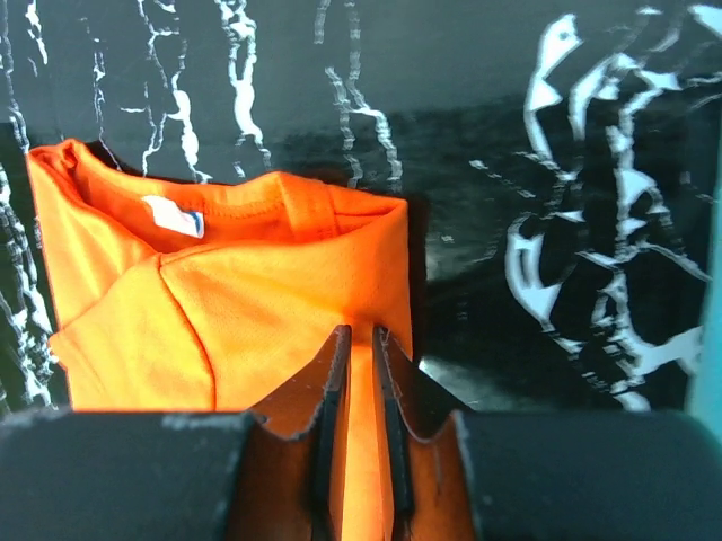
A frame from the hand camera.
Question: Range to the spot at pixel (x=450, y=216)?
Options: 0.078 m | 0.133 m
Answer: 0.133 m

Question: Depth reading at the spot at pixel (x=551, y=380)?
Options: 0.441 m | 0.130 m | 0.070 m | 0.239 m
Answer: 0.130 m

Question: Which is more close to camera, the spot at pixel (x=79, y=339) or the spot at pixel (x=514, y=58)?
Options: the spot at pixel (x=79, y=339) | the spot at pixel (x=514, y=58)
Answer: the spot at pixel (x=514, y=58)

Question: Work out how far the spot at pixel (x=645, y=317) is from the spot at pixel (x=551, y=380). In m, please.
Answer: 0.031 m

